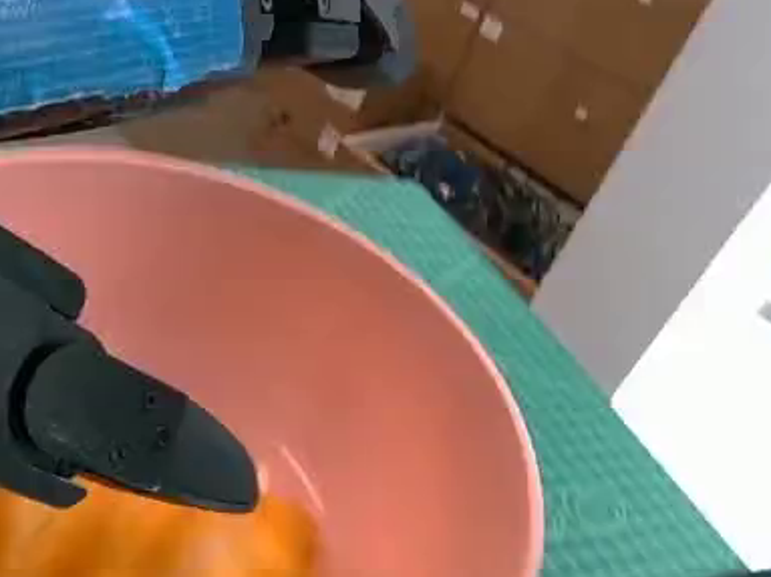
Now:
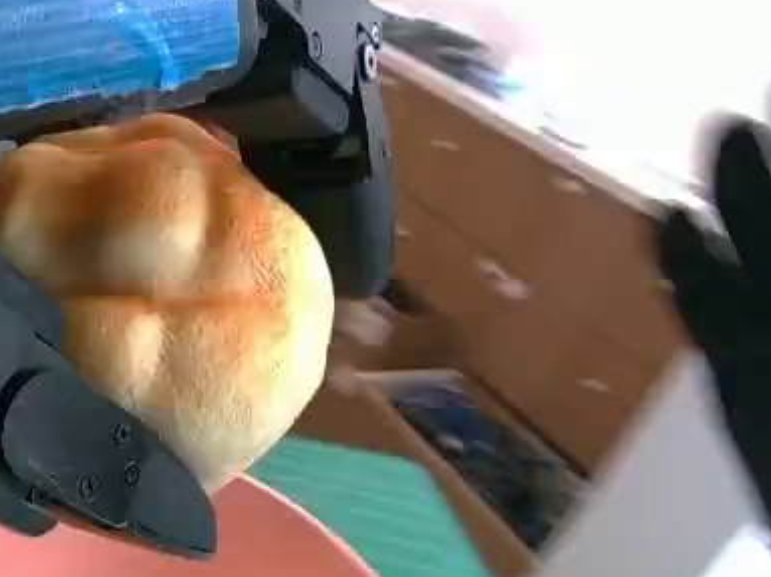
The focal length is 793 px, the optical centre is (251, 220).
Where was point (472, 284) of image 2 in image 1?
[447, 29]
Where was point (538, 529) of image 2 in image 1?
[535, 260]
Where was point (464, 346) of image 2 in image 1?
[444, 95]
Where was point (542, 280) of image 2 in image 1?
[519, 14]
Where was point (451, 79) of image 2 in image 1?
out of view
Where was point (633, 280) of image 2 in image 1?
[614, 0]
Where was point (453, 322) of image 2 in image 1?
[433, 74]
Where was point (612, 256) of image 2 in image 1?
out of view
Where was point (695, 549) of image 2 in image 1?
[694, 240]
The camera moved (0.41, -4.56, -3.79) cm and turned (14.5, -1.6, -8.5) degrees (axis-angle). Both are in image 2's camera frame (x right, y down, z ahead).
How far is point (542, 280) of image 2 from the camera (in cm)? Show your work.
In image 1: (519, 14)
Lens distortion: small
With the camera's turn undone = (519, 14) rotated by (-14.5, 1.6, 8.5) degrees = (549, 260)
Parallax in y = 260 - 280 = -20 px
Pixels from centre = 260 - 220 = 40 px
Depth = (focal length · move down - pixels from centre · move ahead) / parallax = (793 · (-4.56) - 40 · (-3.79)) / (-20) = (-3616.08 - (-151.6)) / (-20) = -3464.48 / (-20) = 173.2 cm
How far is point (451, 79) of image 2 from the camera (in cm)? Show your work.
In image 1: out of view, so can't triangulate
Depth ≈ 215.2 cm
